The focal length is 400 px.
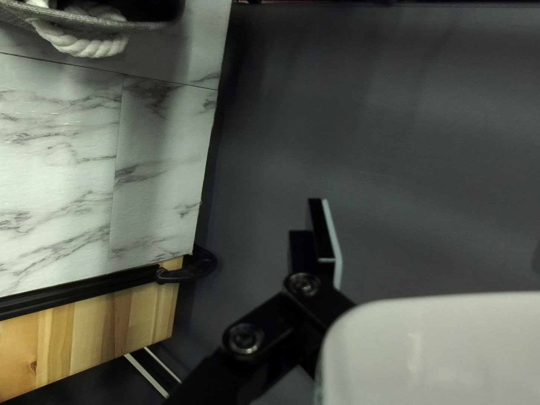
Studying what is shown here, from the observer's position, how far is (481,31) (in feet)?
1.32

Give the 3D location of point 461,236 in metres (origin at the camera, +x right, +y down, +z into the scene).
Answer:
(0.211, 0.038, 0.437)

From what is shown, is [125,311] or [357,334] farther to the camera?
[125,311]

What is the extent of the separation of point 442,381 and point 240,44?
60.4 cm

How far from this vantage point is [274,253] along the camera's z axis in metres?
0.61

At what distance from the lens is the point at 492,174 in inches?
16.20

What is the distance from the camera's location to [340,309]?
92mm

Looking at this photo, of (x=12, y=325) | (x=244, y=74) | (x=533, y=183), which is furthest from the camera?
(x=244, y=74)

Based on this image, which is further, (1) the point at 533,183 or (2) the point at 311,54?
(2) the point at 311,54

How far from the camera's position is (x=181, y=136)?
58.1 centimetres

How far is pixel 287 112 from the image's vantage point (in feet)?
1.85

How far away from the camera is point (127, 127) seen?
514 millimetres

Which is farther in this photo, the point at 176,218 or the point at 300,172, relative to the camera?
the point at 176,218

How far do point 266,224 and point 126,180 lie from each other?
214 mm

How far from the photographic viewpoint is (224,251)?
677 millimetres

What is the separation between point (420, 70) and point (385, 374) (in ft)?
1.45

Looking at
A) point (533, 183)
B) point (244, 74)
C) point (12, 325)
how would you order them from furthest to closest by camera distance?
point (244, 74) → point (12, 325) → point (533, 183)

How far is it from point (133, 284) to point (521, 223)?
511mm

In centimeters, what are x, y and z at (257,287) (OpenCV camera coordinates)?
(-2.0, 13.8, 64.1)

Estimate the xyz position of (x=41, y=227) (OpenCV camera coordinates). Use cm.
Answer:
(-27.5, 3.0, 47.4)

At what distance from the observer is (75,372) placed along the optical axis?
0.58 metres

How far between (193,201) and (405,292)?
347 millimetres

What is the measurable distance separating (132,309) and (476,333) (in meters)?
0.63
